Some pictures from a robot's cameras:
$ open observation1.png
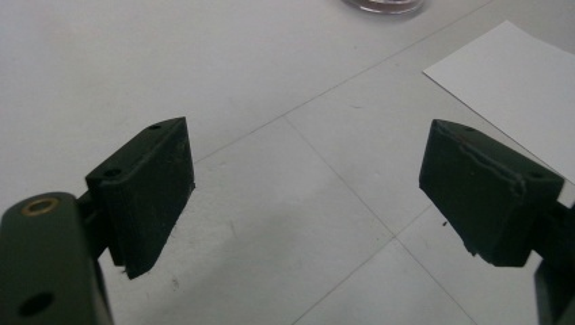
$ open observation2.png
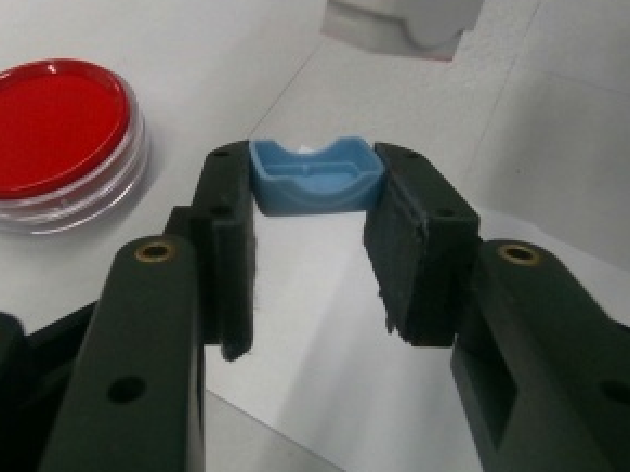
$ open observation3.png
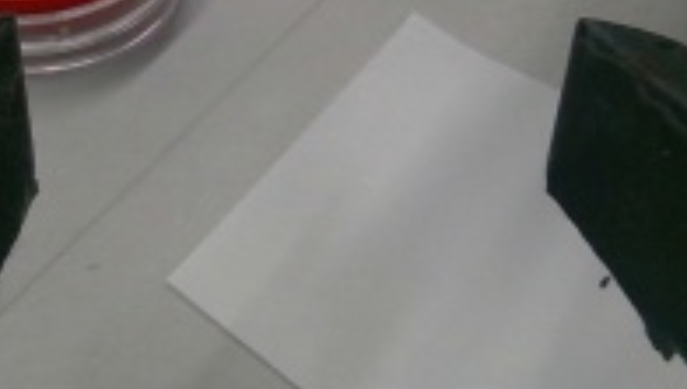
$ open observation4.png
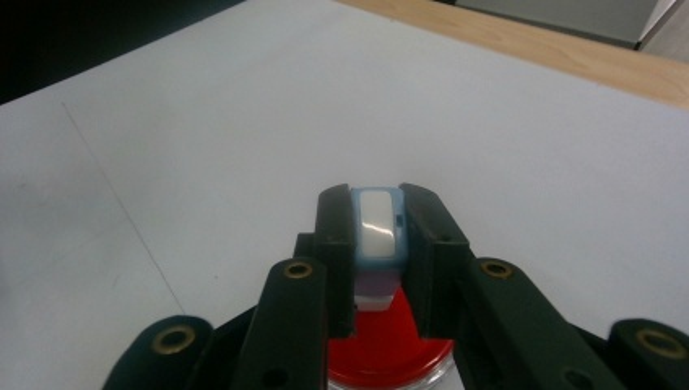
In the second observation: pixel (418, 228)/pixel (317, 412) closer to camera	pixel (418, 228)
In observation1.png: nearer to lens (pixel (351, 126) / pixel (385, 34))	pixel (351, 126)
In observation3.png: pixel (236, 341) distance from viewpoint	16.7 cm
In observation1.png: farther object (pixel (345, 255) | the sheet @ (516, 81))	the sheet @ (516, 81)
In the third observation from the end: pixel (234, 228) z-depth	8.0 cm
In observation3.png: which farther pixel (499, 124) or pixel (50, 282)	pixel (499, 124)
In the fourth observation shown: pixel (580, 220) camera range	18.0 cm
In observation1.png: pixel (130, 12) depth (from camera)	22.5 cm
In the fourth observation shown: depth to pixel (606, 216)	17.9 cm
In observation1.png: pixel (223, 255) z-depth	13.4 cm
